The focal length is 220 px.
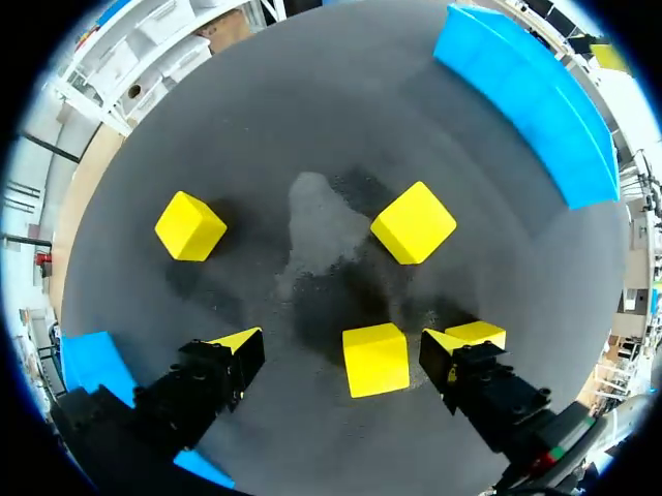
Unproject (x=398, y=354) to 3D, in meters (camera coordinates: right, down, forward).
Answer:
(0.027, 0.049, 0.093)

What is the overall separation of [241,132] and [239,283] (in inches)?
4.28

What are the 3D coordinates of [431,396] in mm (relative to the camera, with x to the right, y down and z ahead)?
(64, 102, 120)

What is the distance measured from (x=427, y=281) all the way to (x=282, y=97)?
0.558 ft

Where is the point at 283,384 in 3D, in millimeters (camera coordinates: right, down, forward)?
(-37, 86, 119)

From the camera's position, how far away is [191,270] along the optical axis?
0.406 ft

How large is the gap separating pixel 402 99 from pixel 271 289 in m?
0.17

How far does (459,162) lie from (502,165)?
4.7cm

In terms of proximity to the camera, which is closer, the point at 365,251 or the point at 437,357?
the point at 437,357

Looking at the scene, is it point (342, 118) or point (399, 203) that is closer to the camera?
point (399, 203)

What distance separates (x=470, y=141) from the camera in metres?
0.13

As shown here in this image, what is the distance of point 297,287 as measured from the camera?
0.407 ft

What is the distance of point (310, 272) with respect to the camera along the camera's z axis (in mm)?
125

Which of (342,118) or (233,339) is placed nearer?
(233,339)

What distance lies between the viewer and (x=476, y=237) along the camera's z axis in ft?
0.42

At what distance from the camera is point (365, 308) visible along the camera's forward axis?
0.12 meters

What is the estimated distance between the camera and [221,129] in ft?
0.43

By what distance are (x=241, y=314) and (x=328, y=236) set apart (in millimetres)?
73

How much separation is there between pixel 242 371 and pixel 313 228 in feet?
0.28

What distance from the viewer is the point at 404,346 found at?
9.4 centimetres

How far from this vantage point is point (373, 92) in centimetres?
13.5
